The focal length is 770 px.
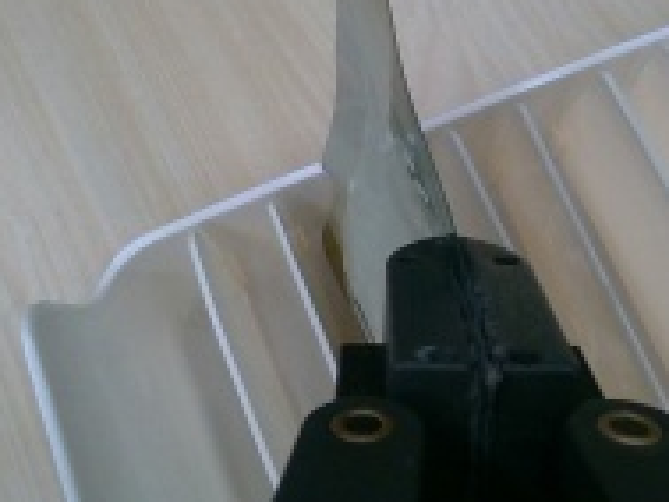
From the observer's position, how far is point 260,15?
30.5 centimetres

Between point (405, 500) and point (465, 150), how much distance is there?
0.724 feet

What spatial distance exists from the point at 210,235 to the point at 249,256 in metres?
0.023

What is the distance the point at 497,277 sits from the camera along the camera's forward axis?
0.339ft

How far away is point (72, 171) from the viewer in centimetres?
29.6

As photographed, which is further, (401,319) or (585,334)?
(585,334)

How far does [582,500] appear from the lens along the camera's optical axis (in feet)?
0.218

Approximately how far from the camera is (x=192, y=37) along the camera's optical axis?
0.305 meters

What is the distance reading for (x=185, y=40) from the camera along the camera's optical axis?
0.305 meters

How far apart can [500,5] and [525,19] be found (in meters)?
0.011

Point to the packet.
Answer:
[369, 129]

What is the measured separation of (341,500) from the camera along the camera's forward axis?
0.208 feet

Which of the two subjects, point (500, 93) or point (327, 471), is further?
point (500, 93)

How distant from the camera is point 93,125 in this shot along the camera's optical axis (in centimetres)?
29.9

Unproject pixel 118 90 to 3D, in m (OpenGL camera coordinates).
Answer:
(-0.083, 0.063, -0.302)

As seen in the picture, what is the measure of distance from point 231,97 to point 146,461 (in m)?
0.137

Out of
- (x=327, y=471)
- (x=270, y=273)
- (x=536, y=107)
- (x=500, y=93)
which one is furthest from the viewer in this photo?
(x=270, y=273)

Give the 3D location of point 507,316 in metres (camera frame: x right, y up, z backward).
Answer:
(0.020, -0.008, -0.089)
